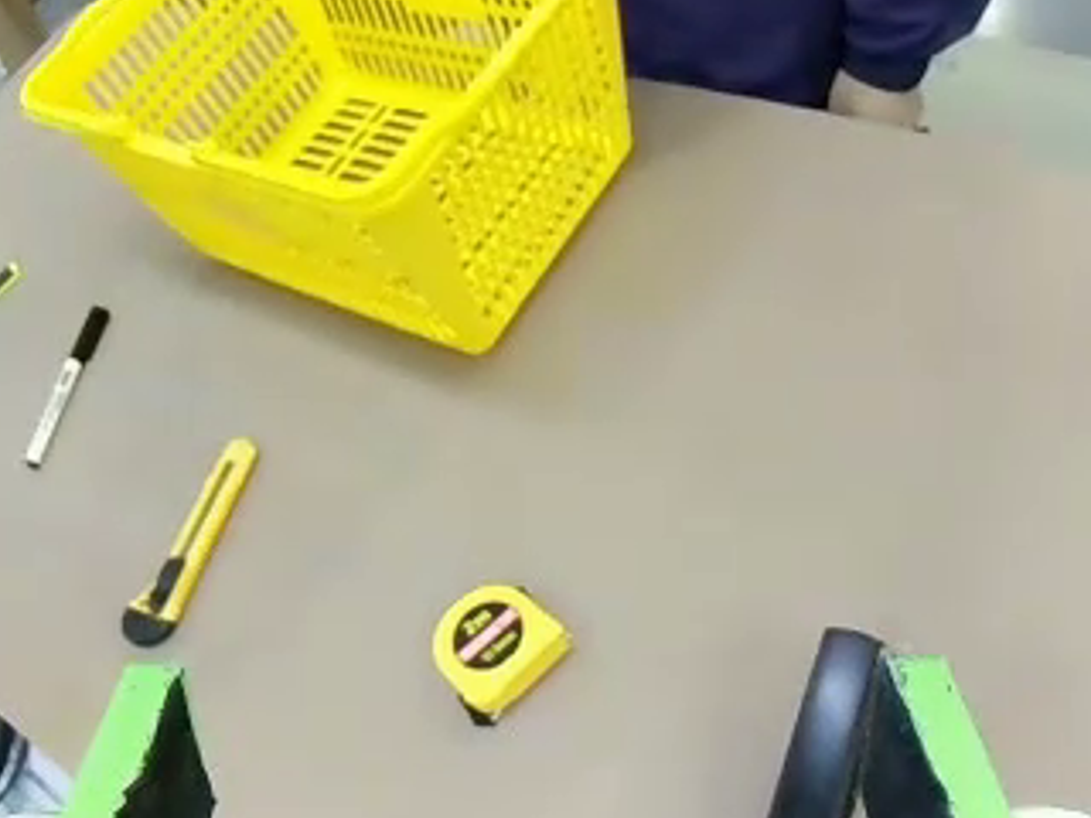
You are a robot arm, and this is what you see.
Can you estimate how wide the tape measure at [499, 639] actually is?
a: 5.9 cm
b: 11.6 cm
a
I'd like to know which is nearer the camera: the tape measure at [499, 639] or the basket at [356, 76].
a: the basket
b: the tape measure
b
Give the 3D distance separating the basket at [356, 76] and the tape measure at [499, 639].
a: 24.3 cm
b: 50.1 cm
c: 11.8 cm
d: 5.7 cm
b
